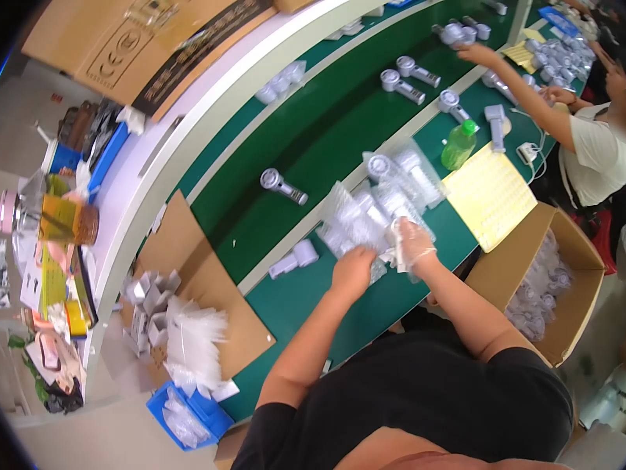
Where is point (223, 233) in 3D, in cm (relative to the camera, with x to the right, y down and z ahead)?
(-30.8, -0.7, 79.0)

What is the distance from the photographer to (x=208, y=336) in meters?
0.67

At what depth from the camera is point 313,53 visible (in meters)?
0.72

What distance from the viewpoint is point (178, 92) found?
9.55 inches

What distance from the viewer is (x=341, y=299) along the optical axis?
354mm

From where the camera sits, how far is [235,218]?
2.545ft

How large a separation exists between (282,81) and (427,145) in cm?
54.6

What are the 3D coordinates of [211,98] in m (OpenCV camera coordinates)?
(-0.125, -0.165, 0.240)

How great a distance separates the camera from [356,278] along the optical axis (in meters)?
0.34

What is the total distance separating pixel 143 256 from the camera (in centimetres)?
91.3

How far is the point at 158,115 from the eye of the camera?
0.25 meters

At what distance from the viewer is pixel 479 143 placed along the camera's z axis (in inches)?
21.51

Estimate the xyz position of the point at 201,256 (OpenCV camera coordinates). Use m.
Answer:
(-0.408, 0.075, 0.811)
